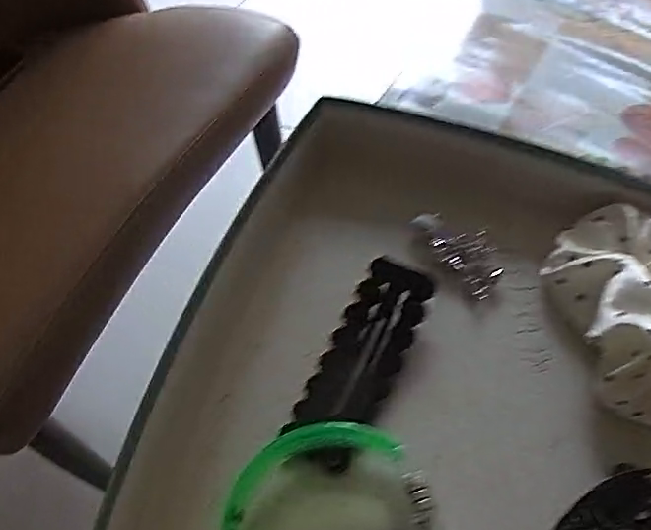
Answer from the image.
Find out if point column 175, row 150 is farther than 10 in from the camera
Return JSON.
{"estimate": true}
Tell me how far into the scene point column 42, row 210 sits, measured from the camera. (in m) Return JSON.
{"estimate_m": 0.480}
